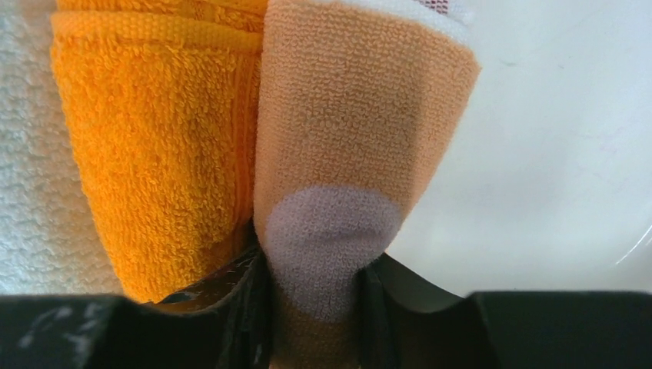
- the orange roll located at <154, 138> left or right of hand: Left.
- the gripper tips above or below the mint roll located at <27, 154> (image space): Below.
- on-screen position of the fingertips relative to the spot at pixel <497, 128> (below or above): Below.
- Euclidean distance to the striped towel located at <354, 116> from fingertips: 7.5 cm.
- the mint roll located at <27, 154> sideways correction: Left 7.6 cm.
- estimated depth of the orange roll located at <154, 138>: 8.1 cm.
